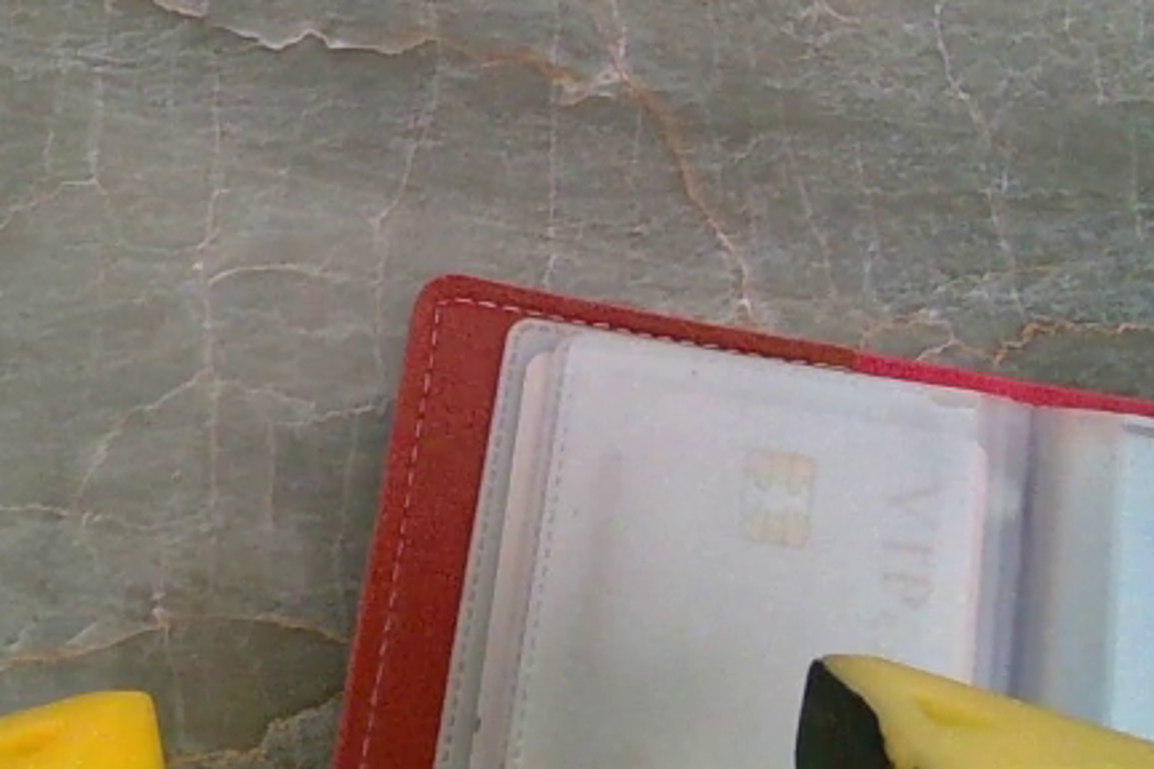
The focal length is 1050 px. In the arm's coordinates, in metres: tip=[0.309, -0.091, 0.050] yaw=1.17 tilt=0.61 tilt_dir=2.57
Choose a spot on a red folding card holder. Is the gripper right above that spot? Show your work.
Red folding card holder: at (386, 564)
Spot straight below the gripper: (449, 655)
Gap right in the picture ≈ -0.007 m
Gap up in the picture ≈ 0.010 m
Picture right, in the arm's axes = (cos(yaw), sin(yaw)) = (cos(1.17), sin(1.17)) = (0.390, 0.921)
Picture up, in the arm's axes = (-sin(yaw), cos(yaw)) = (-0.921, 0.390)
Move = gap right · picture right + gap up · picture up = -0.007 · (0.390, 0.921) + 0.010 · (-0.921, 0.390) = (-0.012, -0.003) m
Target = tip + move = (0.309, -0.091) + (-0.012, -0.003) = (0.297, -0.094) m
Distance to move = √((-0.012)² + (-0.003)²) = 0.012 m
Lined up (within 0.02 m)? 0.012 < 0.02, so yes
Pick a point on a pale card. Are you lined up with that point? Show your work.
Pale card: at (746, 591)
Spot straight below the gripper: (449, 655)
Gap right in the picture ≈ 0.036 m
Gap up in the picture ≈ 0.007 m
Picture right, in the arm's axes = (cos(yaw), sin(yaw)) = (cos(1.17), sin(1.17)) = (0.390, 0.921)
Picture up, in the arm's axes = (-sin(yaw), cos(yaw)) = (-0.921, 0.390)
Move = gap right · picture right + gap up · picture up = 0.036 · (0.390, 0.921) + 0.007 · (-0.921, 0.390) = (0.008, 0.036) m
Target = tip + move = (0.309, -0.091) + (0.008, 0.036) = (0.317, -0.055) m
Distance to move = √(0.008² + 0.036²) = 0.037 m
Lined up (within 0.02 m)? 0.037 ≥ 0.02, so no
